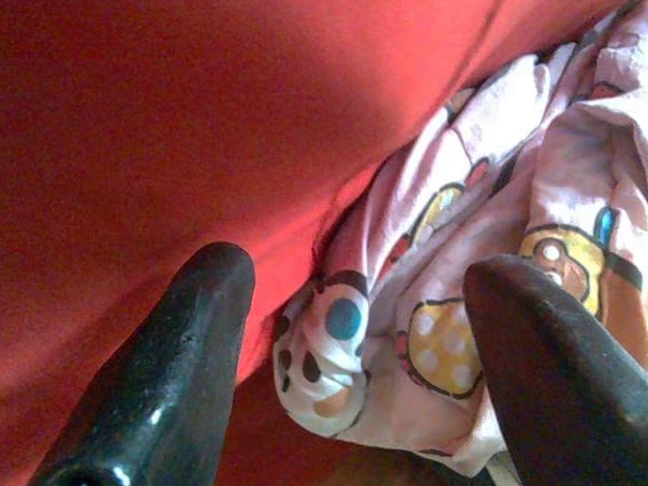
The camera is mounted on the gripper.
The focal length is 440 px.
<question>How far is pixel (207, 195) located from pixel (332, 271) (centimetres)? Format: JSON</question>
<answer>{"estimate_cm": 17.5}</answer>
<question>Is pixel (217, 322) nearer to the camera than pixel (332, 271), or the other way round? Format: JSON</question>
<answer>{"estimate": "pixel (217, 322)"}</answer>
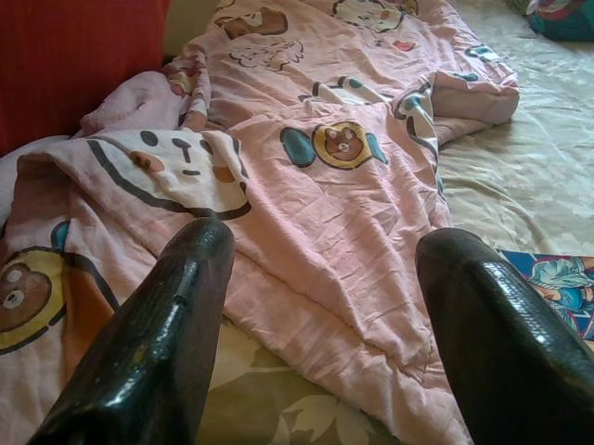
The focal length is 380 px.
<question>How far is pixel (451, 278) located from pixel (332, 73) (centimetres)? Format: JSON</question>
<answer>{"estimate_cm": 68.4}</answer>
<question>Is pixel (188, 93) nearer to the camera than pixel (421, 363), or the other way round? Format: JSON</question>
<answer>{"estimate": "pixel (421, 363)"}</answer>
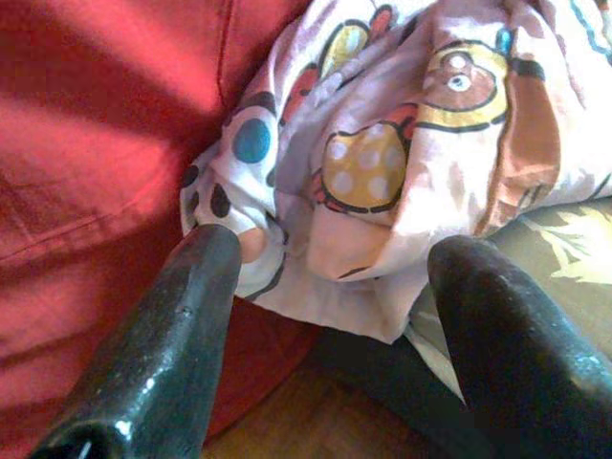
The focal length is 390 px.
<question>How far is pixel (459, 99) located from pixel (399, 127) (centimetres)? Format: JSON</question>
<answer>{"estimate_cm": 3.9}</answer>
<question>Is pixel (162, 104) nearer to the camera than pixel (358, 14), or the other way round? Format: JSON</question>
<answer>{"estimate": "pixel (162, 104)"}</answer>
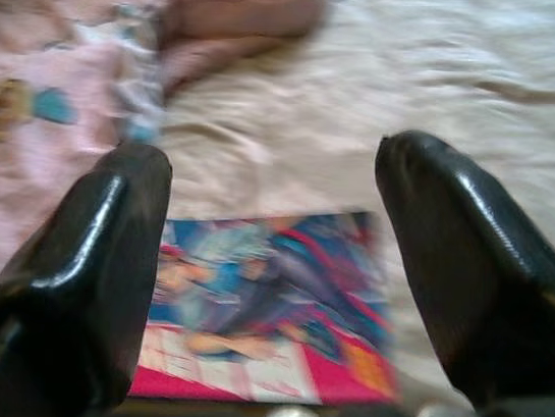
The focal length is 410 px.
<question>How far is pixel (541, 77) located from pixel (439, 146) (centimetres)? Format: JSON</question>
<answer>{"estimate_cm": 50.0}</answer>
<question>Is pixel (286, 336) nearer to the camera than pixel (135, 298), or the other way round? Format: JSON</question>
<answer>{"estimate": "pixel (135, 298)"}</answer>
